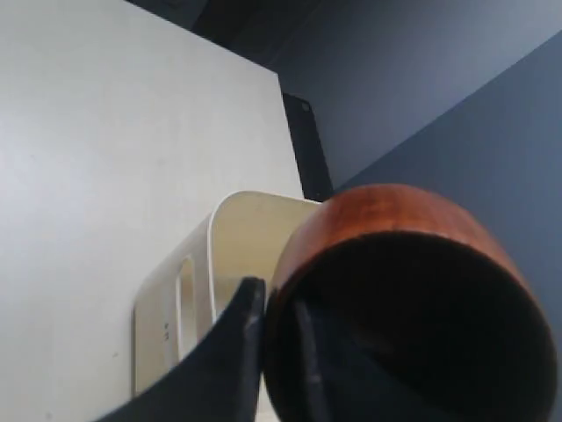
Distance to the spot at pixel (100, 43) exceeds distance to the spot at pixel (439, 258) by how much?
The spot at pixel (100, 43) is farther by 0.40 meters.

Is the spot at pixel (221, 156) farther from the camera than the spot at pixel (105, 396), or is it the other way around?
The spot at pixel (221, 156) is deeper.

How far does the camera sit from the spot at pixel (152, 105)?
I'd estimate 0.53 meters.

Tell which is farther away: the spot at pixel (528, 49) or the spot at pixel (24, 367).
My answer is the spot at pixel (528, 49).

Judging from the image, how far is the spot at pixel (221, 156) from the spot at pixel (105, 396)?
0.31 meters or so.

